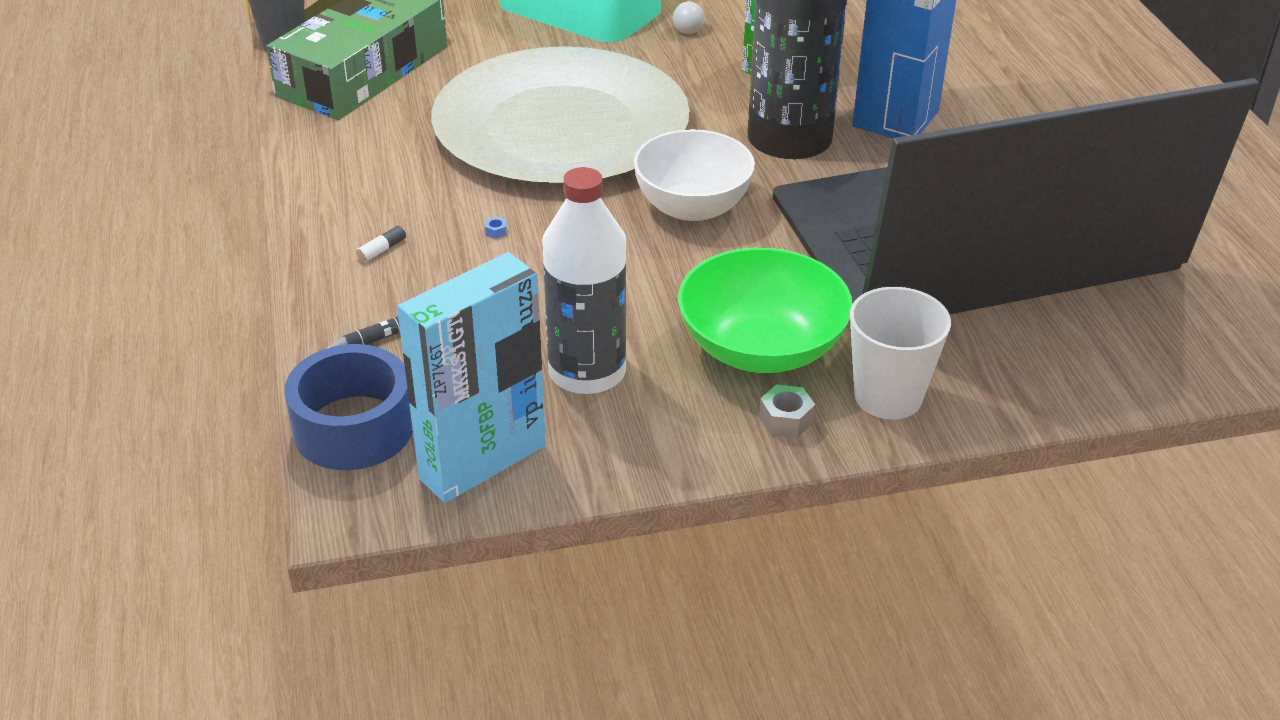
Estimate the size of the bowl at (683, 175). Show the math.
Physical size: about 11.2 cm
Endpoints: (636, 175), (752, 175)
Apparent size = 752 - 636 = 116 px
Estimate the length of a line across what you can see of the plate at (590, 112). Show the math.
Physical size: about 26.5 cm
Endpoints: (431, 120), (688, 108)
Apparent size = sqrt((688 - 431)^2 + (120 - 108)^2) = 257 px
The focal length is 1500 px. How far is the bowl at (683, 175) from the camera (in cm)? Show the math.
Distance = focal length * physical size / apparent size = 1500 * 11.2 / 116 = 144.8 cm
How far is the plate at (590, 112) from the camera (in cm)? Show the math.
Distance = focal length * physical size / apparent size = 1500 * 26.5 / 257 = 154.7 cm
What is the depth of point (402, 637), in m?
2.050
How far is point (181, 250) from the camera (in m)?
2.717
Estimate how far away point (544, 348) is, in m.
1.293
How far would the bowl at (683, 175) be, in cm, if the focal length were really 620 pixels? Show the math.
Distance = focal length * physical size / apparent size = 620 * 11.2 / 116 = 59.9 cm
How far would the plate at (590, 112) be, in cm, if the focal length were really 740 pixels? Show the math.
Distance = focal length * physical size / apparent size = 740 * 26.5 / 257 = 76.3 cm
